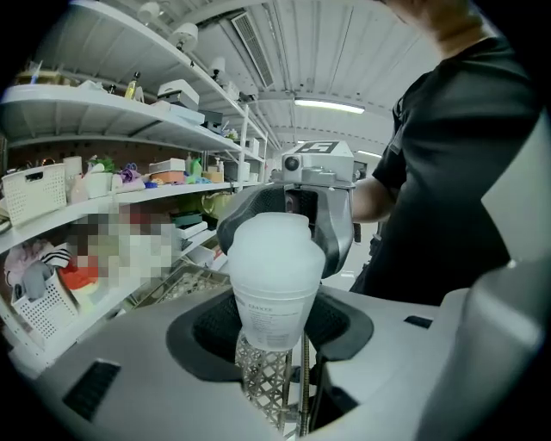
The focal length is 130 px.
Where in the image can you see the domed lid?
(274, 245)

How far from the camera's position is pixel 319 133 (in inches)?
144.74

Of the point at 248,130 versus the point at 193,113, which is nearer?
the point at 193,113

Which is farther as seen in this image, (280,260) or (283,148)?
(283,148)

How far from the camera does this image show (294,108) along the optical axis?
2.529m

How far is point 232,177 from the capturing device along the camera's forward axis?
5.322ft

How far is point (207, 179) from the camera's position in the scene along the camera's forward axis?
1.015 meters

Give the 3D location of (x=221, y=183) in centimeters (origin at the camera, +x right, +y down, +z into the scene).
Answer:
(-47.5, -35.9, 116.8)

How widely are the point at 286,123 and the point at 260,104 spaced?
1.244 meters

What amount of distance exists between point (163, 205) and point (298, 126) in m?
4.315

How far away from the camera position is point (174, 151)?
1138mm

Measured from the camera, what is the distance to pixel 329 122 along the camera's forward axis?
2.979 meters

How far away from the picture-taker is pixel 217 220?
1.307 metres

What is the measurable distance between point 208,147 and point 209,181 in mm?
596

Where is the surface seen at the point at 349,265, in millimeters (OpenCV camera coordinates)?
(1445, 833, 2123)

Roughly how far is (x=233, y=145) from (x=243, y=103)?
1.649m

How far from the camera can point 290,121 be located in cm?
323.1

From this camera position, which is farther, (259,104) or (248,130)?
(259,104)
